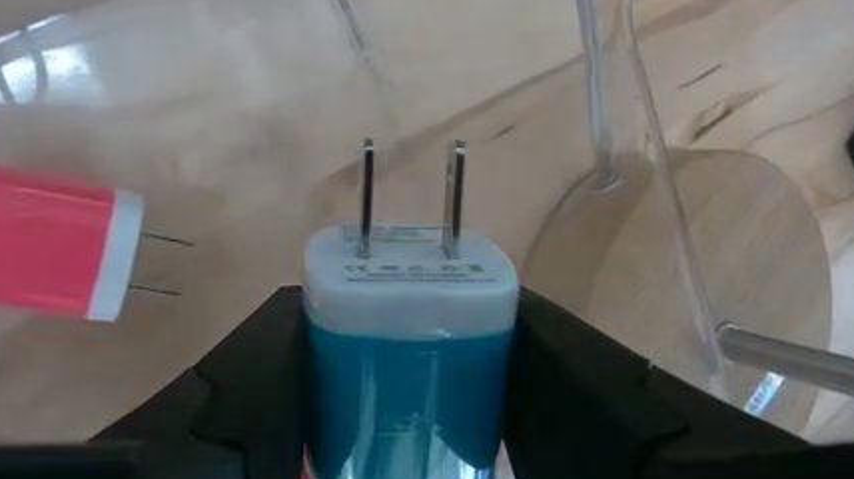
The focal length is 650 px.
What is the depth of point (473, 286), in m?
0.085
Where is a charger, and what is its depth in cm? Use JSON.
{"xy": [410, 284], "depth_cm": 8.4}
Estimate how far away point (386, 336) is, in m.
0.083
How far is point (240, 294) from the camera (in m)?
0.188
